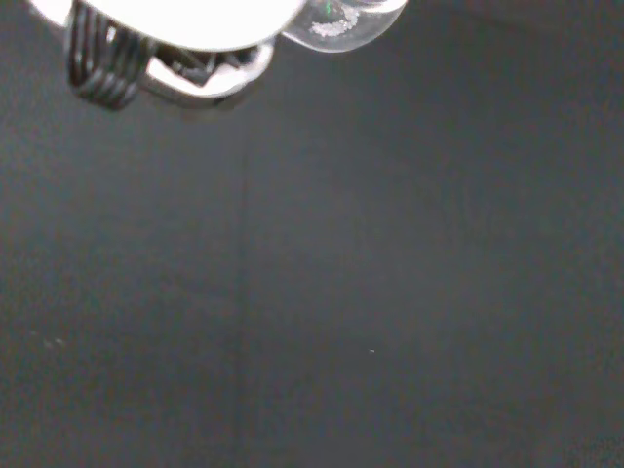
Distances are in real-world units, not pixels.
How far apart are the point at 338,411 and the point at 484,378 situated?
0.347 ft

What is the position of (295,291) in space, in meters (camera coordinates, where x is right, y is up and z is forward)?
(-0.012, -0.036, 0.382)

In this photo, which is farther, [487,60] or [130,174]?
[487,60]

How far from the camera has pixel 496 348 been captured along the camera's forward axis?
0.409m

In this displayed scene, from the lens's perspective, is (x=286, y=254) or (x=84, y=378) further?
(x=286, y=254)

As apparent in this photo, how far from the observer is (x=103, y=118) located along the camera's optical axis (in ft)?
1.306

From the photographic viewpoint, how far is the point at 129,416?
31.8cm

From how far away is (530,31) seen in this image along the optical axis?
1.946ft

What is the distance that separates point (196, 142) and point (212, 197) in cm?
4.4

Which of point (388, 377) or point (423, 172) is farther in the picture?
point (423, 172)

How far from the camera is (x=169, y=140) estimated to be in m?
0.406

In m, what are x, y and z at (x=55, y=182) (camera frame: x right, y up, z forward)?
(-0.158, 0.032, 0.366)

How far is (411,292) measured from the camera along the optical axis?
0.408 m

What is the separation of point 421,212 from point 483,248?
2.10 inches

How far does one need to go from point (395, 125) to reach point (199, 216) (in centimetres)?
18.4

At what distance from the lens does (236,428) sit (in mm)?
331

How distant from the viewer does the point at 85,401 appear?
0.315 m

